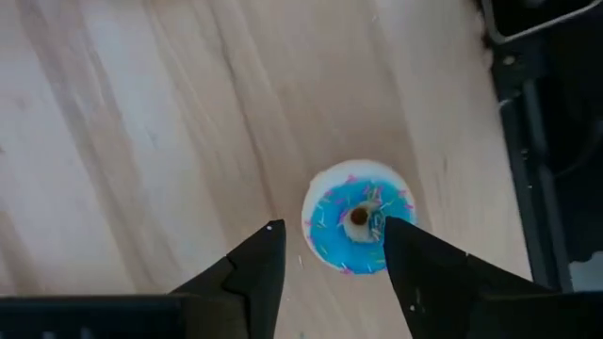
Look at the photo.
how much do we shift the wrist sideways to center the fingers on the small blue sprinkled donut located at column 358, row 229 0.5 inches right.
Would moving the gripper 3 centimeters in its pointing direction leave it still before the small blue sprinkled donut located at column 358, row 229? No.
